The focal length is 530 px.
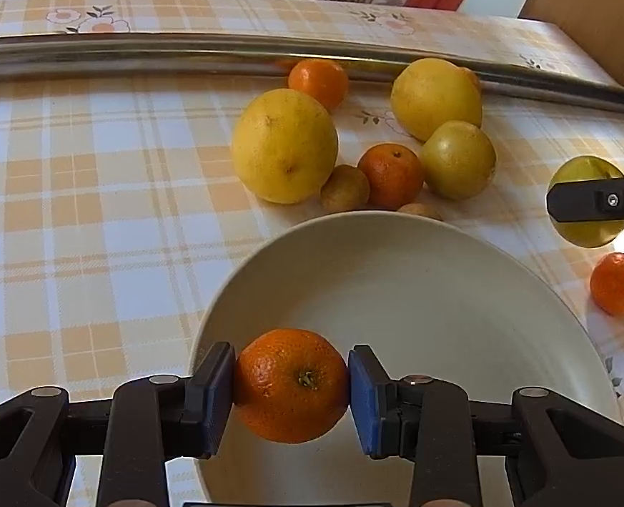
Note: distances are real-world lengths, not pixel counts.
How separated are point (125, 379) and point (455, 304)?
0.160m

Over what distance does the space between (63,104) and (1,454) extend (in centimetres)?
25.8

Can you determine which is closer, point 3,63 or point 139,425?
point 139,425

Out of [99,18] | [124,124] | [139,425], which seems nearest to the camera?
[139,425]

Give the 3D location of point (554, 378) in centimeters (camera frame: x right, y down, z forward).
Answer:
(11.7, 6.1, 23.5)

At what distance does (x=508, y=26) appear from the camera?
574 mm

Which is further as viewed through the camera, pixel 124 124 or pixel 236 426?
pixel 124 124

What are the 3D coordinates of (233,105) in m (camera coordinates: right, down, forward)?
(-0.049, -0.092, 0.322)

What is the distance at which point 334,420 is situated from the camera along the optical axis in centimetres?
14.5

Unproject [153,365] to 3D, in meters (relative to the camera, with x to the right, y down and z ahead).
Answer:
(-0.064, 0.046, 0.206)

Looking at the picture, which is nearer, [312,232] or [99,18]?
[312,232]

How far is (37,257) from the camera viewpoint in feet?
0.720

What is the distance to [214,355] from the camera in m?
0.138

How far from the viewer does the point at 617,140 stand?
45.5 cm

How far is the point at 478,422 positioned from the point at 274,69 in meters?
0.294

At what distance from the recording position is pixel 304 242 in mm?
237

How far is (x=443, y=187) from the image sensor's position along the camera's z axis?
0.996 feet

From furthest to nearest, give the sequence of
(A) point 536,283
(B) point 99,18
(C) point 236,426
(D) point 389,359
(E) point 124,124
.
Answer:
(B) point 99,18 > (E) point 124,124 > (A) point 536,283 > (D) point 389,359 > (C) point 236,426

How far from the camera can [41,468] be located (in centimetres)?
6.9

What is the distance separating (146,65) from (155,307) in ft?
0.543

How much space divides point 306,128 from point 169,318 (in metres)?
0.107

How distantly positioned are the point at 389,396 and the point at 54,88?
281 millimetres

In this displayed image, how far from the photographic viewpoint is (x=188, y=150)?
287mm
